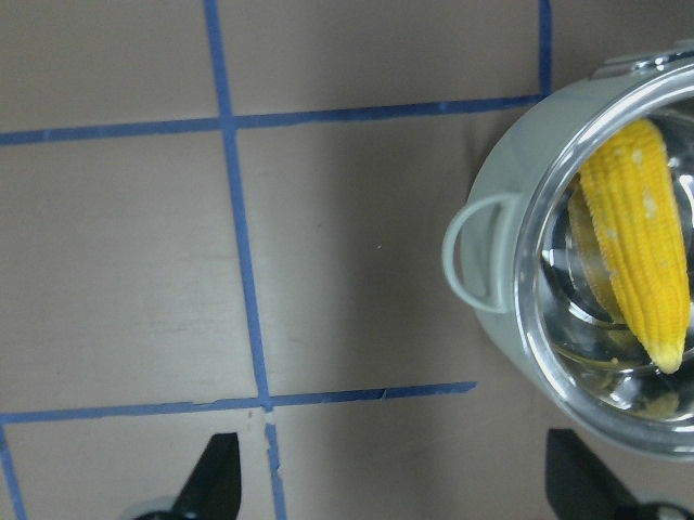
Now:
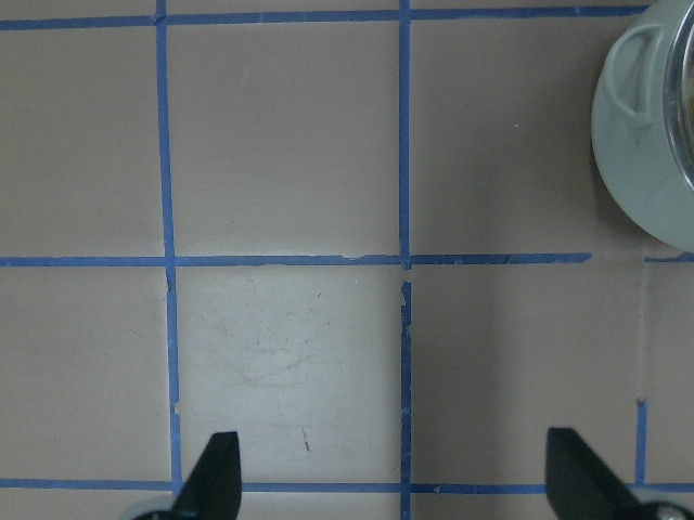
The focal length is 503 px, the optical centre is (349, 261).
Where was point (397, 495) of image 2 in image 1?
out of view
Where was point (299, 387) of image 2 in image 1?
hidden
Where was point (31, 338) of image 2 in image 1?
out of view
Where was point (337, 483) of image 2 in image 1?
out of view
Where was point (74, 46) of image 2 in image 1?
out of view
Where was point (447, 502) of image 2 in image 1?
out of view
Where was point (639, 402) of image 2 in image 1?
hidden
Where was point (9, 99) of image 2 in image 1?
out of view
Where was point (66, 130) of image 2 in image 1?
out of view
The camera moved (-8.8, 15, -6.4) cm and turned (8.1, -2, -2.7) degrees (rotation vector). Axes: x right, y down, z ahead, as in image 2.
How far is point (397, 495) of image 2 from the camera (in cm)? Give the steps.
In image 1: out of view, so can't triangulate
Depth ~ 52.6 cm
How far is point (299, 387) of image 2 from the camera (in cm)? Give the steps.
In image 1: hidden, so can't triangulate
Depth ~ 52.0 cm
